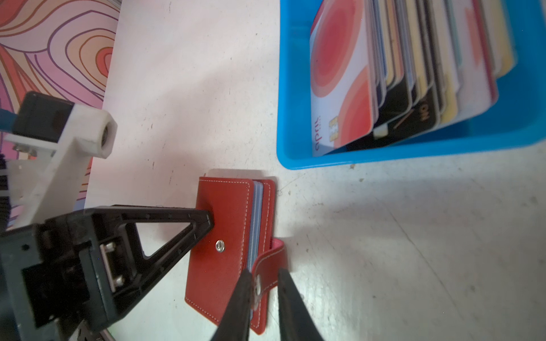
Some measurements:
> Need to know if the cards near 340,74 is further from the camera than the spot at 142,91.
no
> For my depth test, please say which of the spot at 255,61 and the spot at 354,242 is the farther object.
spot at 255,61
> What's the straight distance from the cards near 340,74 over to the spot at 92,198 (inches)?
21.5
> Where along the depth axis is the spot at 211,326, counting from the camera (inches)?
6.7
